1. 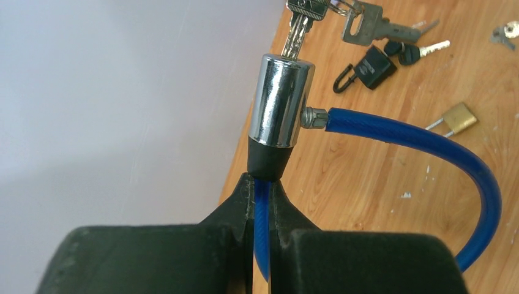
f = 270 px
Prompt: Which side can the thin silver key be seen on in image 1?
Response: right

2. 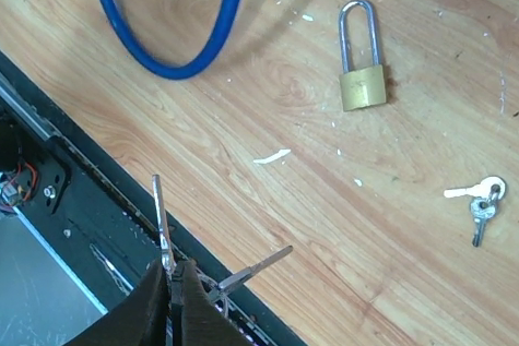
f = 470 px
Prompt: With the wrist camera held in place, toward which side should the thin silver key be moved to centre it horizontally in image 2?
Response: left

